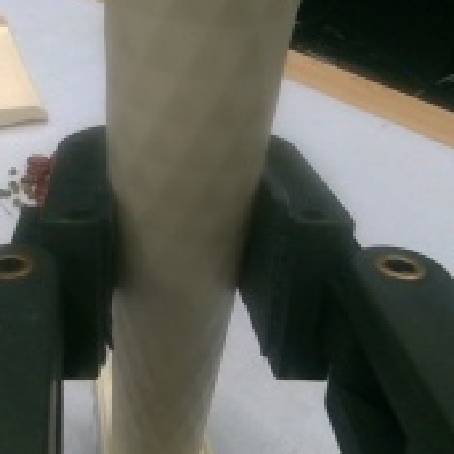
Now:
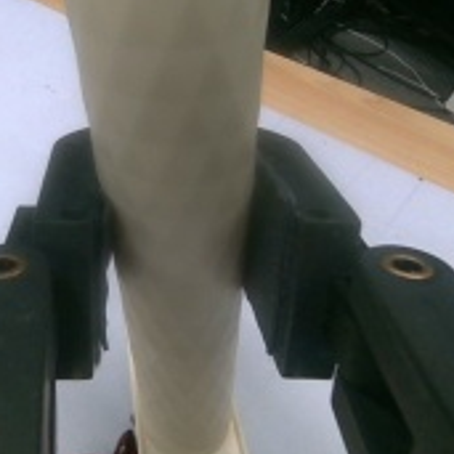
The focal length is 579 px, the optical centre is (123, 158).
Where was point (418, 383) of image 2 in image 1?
on the gripper
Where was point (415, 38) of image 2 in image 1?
[363, 60]
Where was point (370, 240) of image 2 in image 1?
hidden
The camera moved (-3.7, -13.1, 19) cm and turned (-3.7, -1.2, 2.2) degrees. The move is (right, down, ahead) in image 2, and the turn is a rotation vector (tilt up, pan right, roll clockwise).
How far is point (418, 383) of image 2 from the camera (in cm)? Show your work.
In image 1: it moves with the camera, so can't triangulate
Depth by eye ≈ 5.4 cm
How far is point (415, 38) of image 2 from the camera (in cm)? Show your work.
In image 1: (363, 60)
Lens distortion: small
Corrected for the turn = (363, 60) rotated by (3.7, 1.2, -2.2) degrees = (376, 10)
Shift in x = 376 − 415 = -39 px
Pixels from centre = 376 − 123 = 253 px
Depth = (focal length × move right − pixels from centre × move ahead) ÷ shift = (579 × (-3.7) − 253 × 19) ÷ (-39) = (-2142.3 − 4807) ÷ (-39) = -6949.3 ÷ (-39) = 178.2 cm
